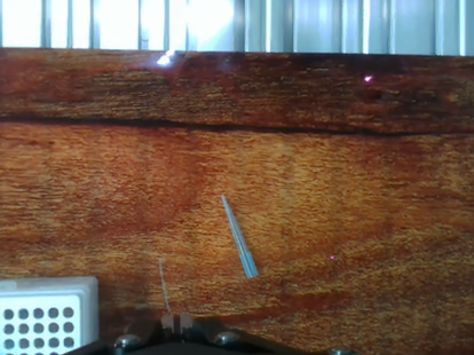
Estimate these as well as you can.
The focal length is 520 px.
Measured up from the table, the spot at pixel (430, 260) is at 0.0 cm.
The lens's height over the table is 41.9 cm.
